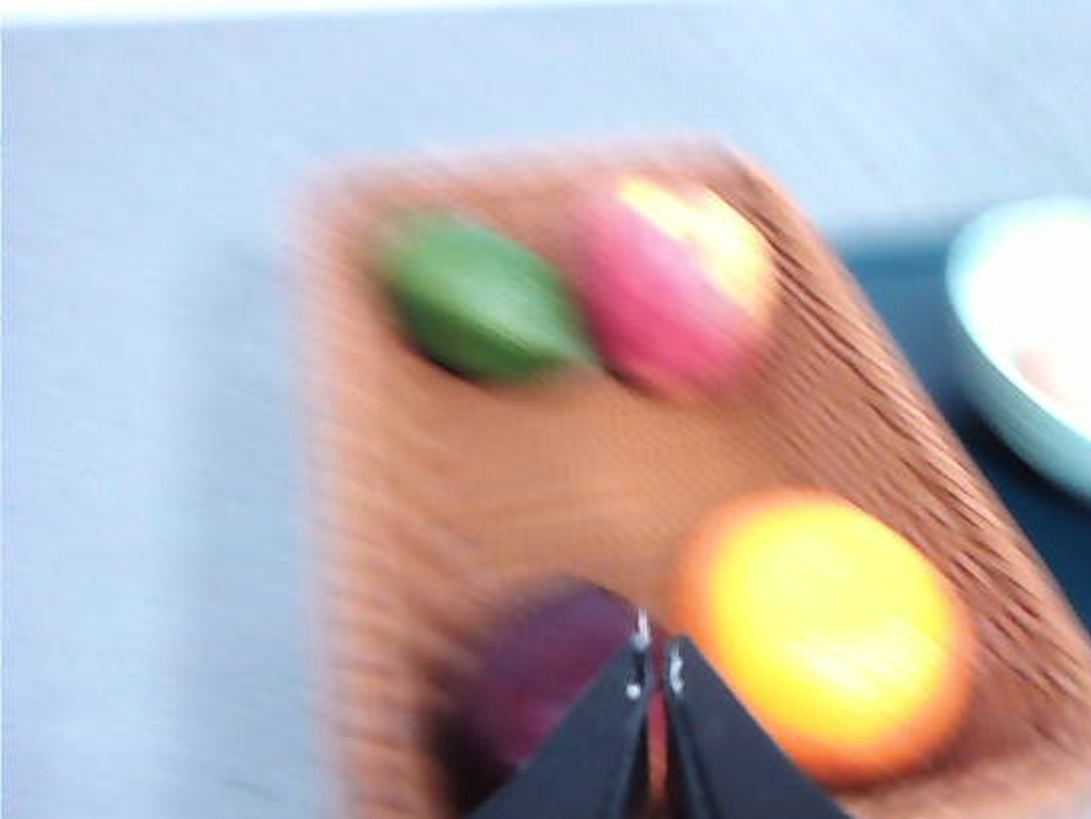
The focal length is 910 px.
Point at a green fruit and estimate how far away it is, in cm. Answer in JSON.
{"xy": [481, 299], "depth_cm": 34.2}
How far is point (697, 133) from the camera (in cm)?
56.5
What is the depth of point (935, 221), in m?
0.52
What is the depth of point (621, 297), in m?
0.34
